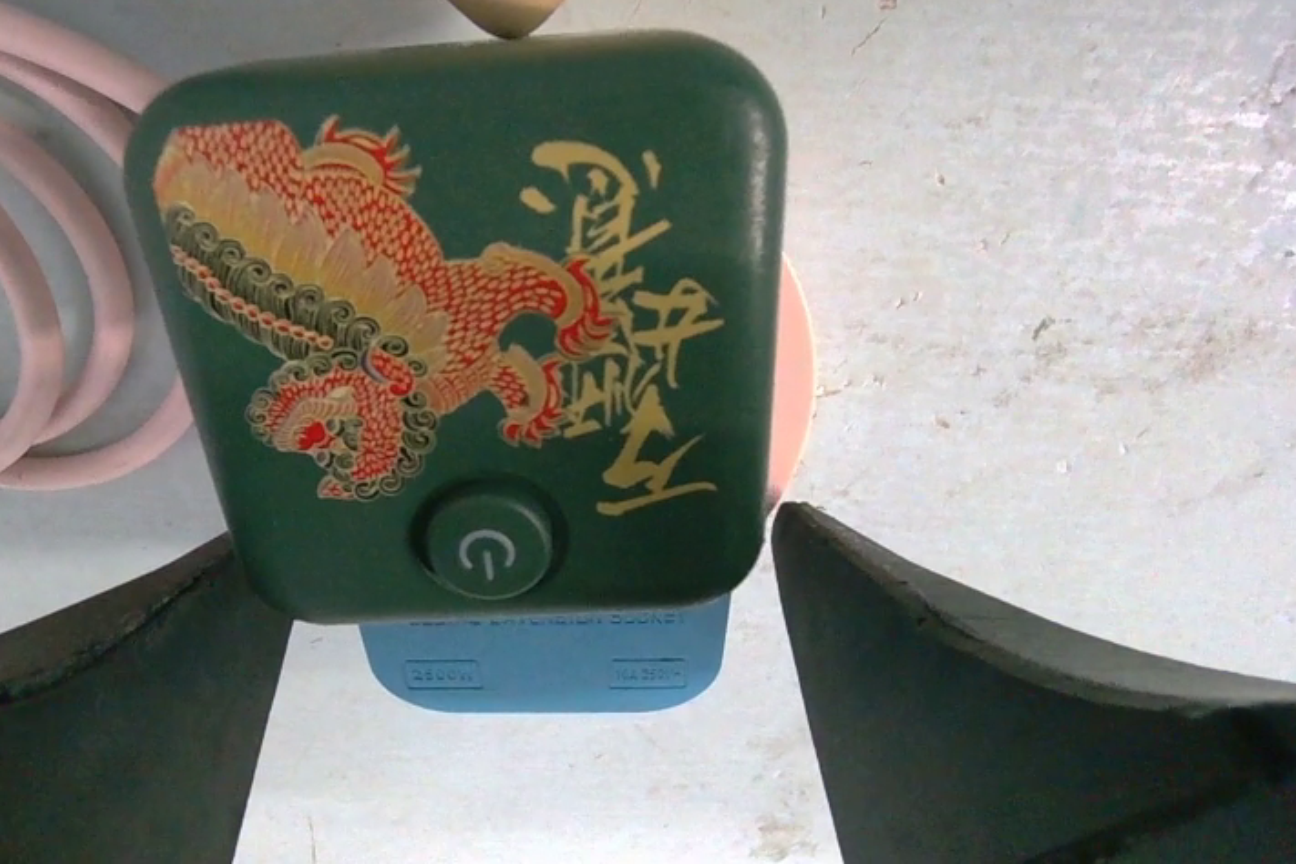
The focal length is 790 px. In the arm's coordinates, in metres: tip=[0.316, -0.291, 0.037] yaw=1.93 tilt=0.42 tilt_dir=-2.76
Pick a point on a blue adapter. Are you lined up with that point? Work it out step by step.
Blue adapter: at (549, 655)
Where the gripper would land: (539, 521)
Gap right in the picture ~ 0.002 m
Gap up in the picture ~ -0.011 m
Picture right, in the arm's axes = (cos(yaw), sin(yaw)) = (cos(1.93), sin(1.93)) = (-0.352, 0.936)
Picture up, in the arm's axes = (-sin(yaw), cos(yaw)) = (-0.936, -0.352)
Move = gap right * picture right + gap up * picture up = 0.002 * (-0.352, 0.936) + (-0.011) * (-0.936, -0.352) = (0.010, 0.006) m
New position = tip + move = (0.316, -0.291) + (0.010, 0.006) = (0.326, -0.285) m
Length of the move = sqrt(0.010**2 + 0.006**2) = 0.012 m
Lined up (within 0.02 m)? 0.012 < 0.02, so yes
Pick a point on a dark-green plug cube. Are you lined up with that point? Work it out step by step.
Dark-green plug cube: at (467, 299)
Where the gripper would land: (539, 521)
Gap right in the picture ~ -0.005 m
Gap up in the picture ~ 0.062 m
Picture right, in the arm's axes = (cos(yaw), sin(yaw)) = (cos(1.93), sin(1.93)) = (-0.352, 0.936)
Picture up, in the arm's axes = (-sin(yaw), cos(yaw)) = (-0.936, -0.352)
Move = gap right * picture right + gap up * picture up = -0.005 * (-0.352, 0.936) + 0.062 * (-0.936, -0.352) = (-0.056, -0.027) m
New position = tip + move = (0.316, -0.291) + (-0.056, -0.027) = (0.260, -0.318) m
Length of the move = sqrt((-0.056)**2 + (-0.027)**2) = 0.062 m
Lined up (within 0.02 m)? 0.062 >= 0.02, so no
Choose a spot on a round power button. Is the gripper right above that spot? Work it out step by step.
Round power button: at (489, 551)
Where the gripper would land: (539, 521)
Gap right in the picture ~ -0.003 m
Gap up in the picture ~ 0.037 m (measured parallel to the ground, though from here the point appears below the landing spot)
Picture right, in the arm's axes = (cos(yaw), sin(yaw)) = (cos(1.93), sin(1.93)) = (-0.352, 0.936)
Picture up, in the arm's axes = (-sin(yaw), cos(yaw)) = (-0.936, -0.352)
Move = gap right * picture right + gap up * picture up = -0.003 * (-0.352, 0.936) + 0.037 * (-0.936, -0.352) = (-0.034, -0.016) m
New position = tip + move = (0.316, -0.291) + (-0.034, -0.016) = (0.282, -0.307) m
Length of the move = sqrt((-0.034)**2 + (-0.016)**2) = 0.038 m
Lined up (within 0.02 m)? 0.038 >= 0.02, so no
